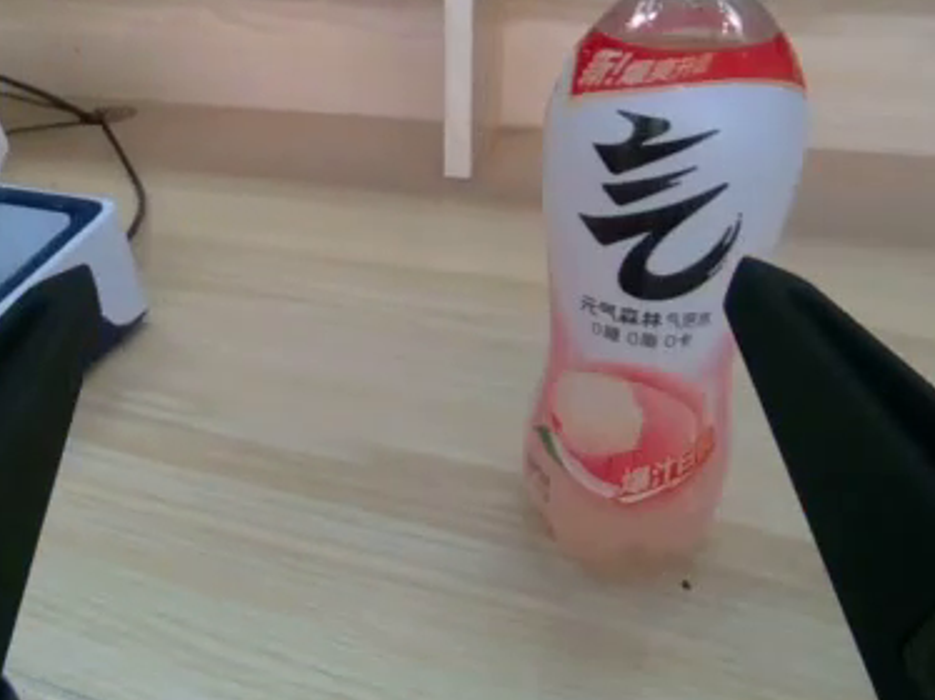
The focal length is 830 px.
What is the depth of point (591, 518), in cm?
26.4
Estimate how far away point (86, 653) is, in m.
0.277
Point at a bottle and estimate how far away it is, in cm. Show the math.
Position in the image: (676, 113)
Opposite edges: (547, 212), (781, 227)
Span in pixels = sqrt((781 - 547)^2 + (227 - 212)^2) = 234 px
Physical span: about 5.7 cm
Distance = focal length * physical span / span in pixels = 830 * 5.7 / 234 = 20.2 cm
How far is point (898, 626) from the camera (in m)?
0.084
